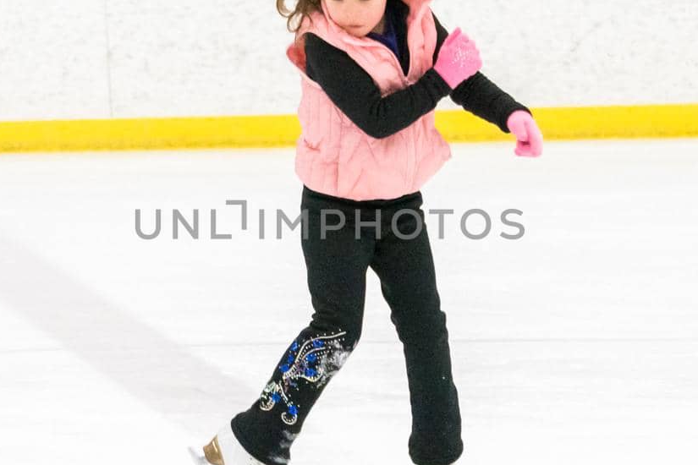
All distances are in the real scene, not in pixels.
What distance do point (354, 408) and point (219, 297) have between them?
3011 mm

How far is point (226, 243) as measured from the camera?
1253 centimetres

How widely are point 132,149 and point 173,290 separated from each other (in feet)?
33.5

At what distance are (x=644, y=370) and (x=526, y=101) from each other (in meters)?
13.4

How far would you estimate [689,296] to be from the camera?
32.1 ft

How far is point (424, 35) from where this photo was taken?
207 inches

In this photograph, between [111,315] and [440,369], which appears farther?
[111,315]

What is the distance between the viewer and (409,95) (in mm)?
5059

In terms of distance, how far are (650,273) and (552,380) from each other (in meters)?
3.04

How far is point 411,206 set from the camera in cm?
531

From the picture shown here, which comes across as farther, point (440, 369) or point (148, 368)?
point (148, 368)

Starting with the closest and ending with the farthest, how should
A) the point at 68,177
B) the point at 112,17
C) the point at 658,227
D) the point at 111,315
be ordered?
the point at 111,315 → the point at 658,227 → the point at 68,177 → the point at 112,17

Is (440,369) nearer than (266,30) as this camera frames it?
Yes

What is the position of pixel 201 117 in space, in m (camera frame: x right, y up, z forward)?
(-0.80, 0.63, 20.57)

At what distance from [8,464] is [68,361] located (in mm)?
1987

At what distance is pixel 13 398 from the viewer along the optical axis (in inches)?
293

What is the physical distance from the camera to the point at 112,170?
18.0m

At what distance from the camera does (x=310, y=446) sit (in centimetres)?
648

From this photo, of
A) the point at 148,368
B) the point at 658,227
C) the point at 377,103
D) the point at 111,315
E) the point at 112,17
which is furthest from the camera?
the point at 112,17

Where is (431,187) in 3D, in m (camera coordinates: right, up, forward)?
(0.35, 0.19, 15.83)

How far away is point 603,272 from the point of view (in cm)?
1070

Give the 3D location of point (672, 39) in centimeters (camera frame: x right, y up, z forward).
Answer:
(178, 106, 2084)

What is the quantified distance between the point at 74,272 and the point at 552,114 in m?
9.92
